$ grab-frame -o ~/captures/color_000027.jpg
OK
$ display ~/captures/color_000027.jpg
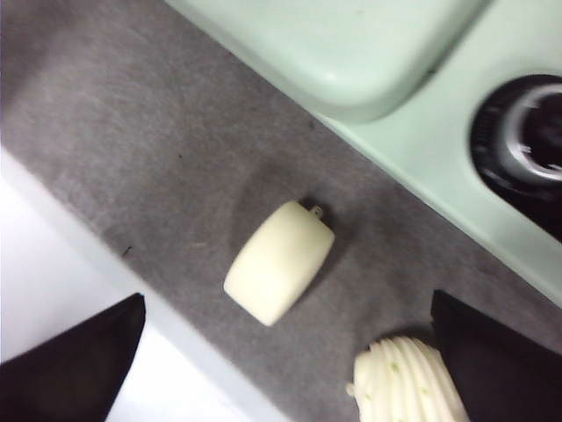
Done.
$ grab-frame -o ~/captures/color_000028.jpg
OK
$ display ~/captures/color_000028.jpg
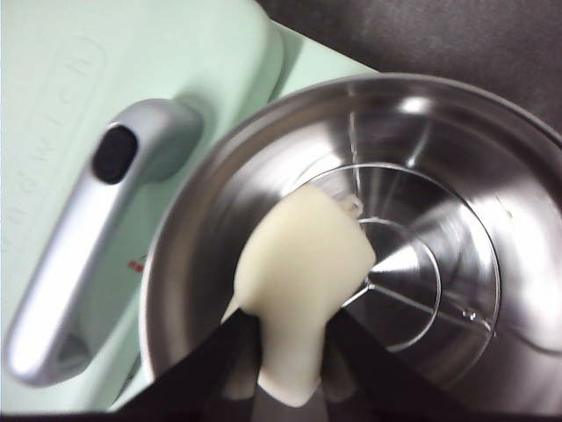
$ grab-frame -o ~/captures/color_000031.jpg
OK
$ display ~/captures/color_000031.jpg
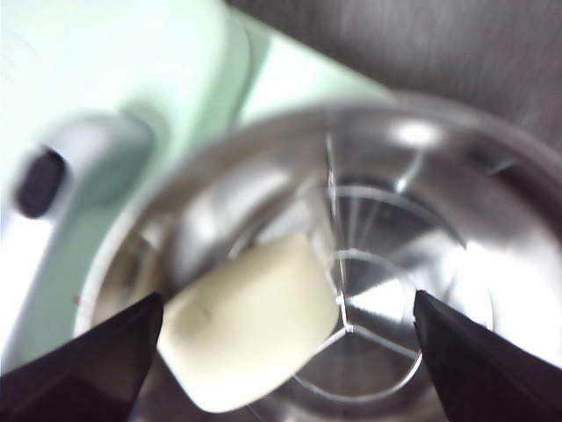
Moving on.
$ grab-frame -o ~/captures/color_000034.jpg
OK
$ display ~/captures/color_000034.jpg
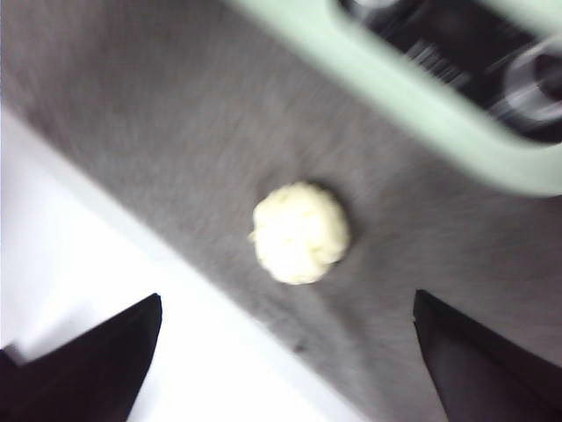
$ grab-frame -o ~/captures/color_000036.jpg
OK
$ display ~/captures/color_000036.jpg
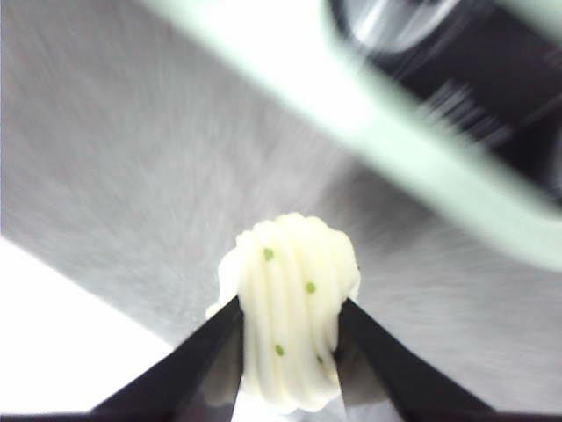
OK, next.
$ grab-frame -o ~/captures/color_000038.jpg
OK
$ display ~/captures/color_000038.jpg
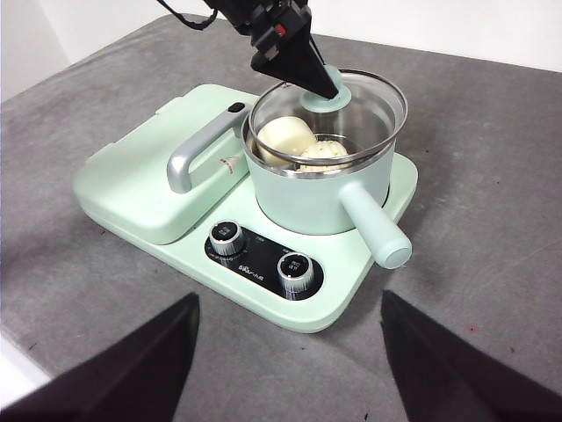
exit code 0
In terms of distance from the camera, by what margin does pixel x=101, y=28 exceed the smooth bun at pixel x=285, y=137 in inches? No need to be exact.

33

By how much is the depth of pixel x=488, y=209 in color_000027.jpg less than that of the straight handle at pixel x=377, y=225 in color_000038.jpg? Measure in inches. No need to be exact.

7

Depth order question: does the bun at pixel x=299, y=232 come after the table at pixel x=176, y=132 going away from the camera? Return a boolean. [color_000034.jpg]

False

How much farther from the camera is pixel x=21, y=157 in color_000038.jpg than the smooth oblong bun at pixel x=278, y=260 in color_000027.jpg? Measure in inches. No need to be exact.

18

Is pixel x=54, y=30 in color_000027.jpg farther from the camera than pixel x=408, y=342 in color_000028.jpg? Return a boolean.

True

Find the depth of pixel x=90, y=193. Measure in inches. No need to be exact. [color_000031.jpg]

6

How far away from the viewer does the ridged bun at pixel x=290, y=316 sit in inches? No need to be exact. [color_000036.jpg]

4

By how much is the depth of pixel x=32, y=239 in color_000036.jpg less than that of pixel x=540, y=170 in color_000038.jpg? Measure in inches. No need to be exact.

12

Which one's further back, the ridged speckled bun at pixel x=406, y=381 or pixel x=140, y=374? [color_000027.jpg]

pixel x=140, y=374

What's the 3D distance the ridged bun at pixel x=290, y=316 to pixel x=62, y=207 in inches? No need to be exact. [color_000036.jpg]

7

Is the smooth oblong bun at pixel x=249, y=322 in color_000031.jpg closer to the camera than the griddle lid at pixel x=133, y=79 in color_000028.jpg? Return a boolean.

True

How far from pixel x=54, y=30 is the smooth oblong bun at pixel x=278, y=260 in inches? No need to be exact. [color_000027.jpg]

9

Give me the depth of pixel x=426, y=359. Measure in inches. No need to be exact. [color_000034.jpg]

4

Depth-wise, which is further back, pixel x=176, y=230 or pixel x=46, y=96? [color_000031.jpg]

pixel x=46, y=96

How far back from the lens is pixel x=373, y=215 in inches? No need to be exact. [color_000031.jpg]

6

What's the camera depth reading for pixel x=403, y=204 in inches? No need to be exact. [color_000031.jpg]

6

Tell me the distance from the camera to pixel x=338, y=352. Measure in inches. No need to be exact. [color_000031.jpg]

7

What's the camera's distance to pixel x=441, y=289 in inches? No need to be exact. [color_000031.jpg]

6

